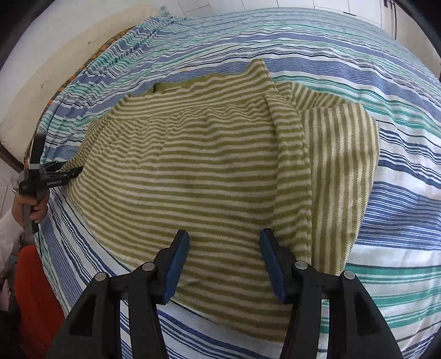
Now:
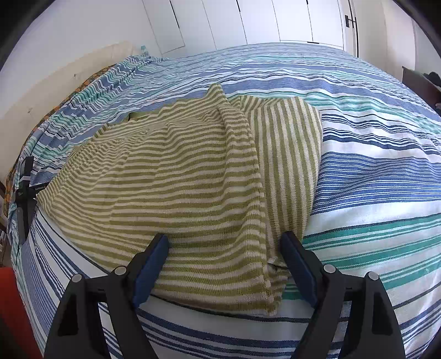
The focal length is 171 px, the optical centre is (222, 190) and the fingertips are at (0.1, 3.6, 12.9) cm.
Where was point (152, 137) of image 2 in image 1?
[184, 125]
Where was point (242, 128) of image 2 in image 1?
[296, 136]
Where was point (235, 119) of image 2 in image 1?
[288, 119]
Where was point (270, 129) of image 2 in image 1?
[326, 140]
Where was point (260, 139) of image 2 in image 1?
[315, 150]
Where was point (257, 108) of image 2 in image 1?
[312, 108]
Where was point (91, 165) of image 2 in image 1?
[116, 151]
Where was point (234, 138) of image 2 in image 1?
[286, 147]
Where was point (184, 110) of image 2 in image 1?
[220, 89]
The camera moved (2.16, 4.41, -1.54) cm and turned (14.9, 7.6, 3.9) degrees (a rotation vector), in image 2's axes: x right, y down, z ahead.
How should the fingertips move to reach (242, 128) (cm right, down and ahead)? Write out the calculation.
Same point in image 1: (296, 136)
Lens distortion: significant, but it mostly cancels in the depth
Without the rotation = (296, 136) rotated by (-14.9, -7.6, -3.9) degrees = (266, 180)
Shift in y = 180 - 128 = 52 px
Pixels from centre = 180 - 190 = -10 px
Depth = (focal length * move down - pixels from centre * move ahead) / shift = (171 * 4.41 - (-10) * (-1.54)) / 52 = (754.11 - 15.4) / 52 = 738.71 / 52 = 14.2 cm
Right of the camera: about 1.7 cm
Down from the camera: about -5.3 cm
Offset = (right, down, depth) - fingertips = (1.7, -5.3, 14.2) - (0.1, 3.6, 12.9) = (1.6, -8.9, 1.3) cm
Would closing now pinch that exact spot? no
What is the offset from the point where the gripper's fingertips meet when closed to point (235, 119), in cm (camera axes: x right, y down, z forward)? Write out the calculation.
Same point in image 1: (288, 119)
Lens distortion: significant, but it mostly cancels in the depth
Without the rotation = (288, 119) rotated by (-14.9, -7.6, -3.9) degrees = (256, 166)
Shift in y = 166 - 119 = 47 px
Pixels from centre = 166 - 190 = -24 px
Depth = (focal length * move down - pixels from centre * move ahead) / shift = (171 * 4.41 - (-24) * (-1.54)) / 47 = (754.11 - 36.96) / 47 = 717.15 / 47 = 15.3 cm
Right of the camera: about 1.2 cm
Down from the camera: about -6.8 cm
Offset = (right, down, depth) - fingertips = (1.2, -6.8, 15.3) - (0.1, 3.6, 12.9) = (1.1, -10.4, 2.4) cm
Would closing now pinch that exact spot? no
